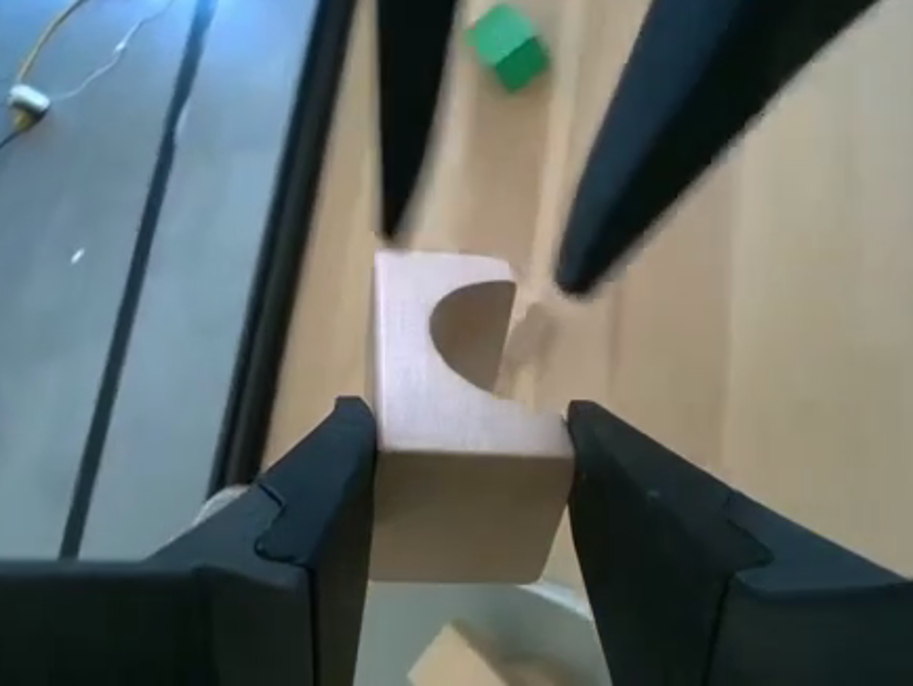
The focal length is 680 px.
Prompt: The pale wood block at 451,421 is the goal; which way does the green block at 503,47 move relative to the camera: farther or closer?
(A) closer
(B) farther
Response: A

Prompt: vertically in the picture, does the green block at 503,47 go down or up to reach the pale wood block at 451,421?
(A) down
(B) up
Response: A

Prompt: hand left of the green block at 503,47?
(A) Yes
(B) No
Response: A

